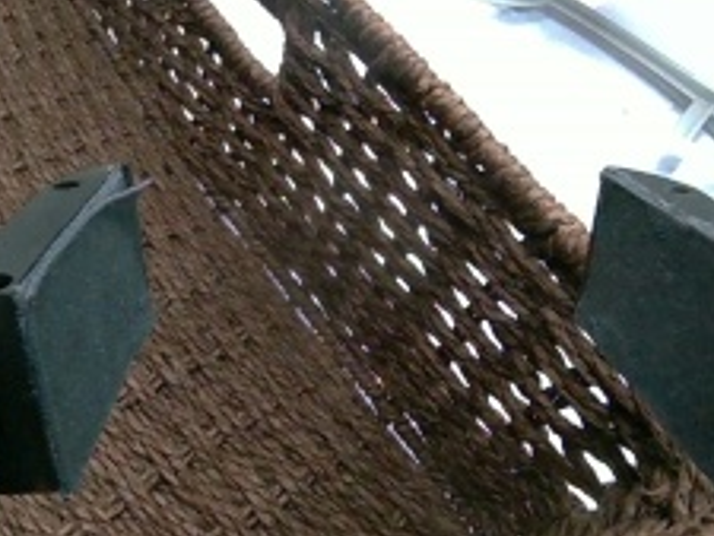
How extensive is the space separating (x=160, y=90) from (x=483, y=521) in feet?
0.638

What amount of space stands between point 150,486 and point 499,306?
0.117 metres

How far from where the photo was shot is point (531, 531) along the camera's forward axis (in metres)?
0.191

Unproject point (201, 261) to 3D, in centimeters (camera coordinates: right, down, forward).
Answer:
(-5.6, -0.2, 24.6)

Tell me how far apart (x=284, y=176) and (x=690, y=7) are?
33.7 centimetres

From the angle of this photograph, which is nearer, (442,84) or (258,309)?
(442,84)

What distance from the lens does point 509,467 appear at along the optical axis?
0.189 meters

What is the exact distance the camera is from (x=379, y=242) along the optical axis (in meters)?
0.194

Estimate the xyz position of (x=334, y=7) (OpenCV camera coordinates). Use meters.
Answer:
(-0.006, -0.064, 0.170)

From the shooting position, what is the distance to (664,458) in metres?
0.139

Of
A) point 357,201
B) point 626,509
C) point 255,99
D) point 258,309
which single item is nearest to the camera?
point 626,509

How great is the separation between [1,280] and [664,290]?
0.281 ft

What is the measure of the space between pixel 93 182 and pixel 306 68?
0.333 ft

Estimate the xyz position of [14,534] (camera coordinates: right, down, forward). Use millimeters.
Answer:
(-96, 74, 185)

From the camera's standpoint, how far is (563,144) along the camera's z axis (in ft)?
1.098

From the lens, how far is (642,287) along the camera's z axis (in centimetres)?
10.2

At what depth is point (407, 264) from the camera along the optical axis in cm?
18.8

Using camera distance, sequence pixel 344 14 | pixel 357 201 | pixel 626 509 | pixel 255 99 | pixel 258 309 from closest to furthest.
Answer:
pixel 626 509
pixel 344 14
pixel 357 201
pixel 255 99
pixel 258 309

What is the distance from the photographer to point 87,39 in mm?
287

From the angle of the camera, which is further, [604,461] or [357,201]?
[357,201]

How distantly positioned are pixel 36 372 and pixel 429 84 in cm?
10.9

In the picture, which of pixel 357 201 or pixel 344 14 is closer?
pixel 344 14

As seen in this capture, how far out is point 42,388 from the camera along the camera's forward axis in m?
0.077
